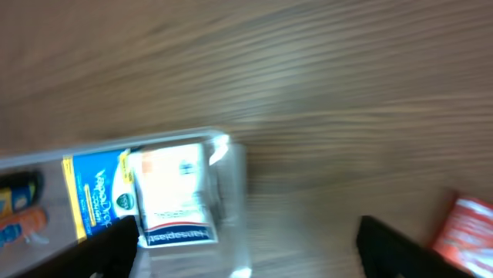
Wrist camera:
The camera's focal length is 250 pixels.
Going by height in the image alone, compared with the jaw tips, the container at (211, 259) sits lower.
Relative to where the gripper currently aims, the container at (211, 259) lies 1.7 in left and 7.7 in down.
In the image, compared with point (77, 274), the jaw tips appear higher.
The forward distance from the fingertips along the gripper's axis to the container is 5.8 in.
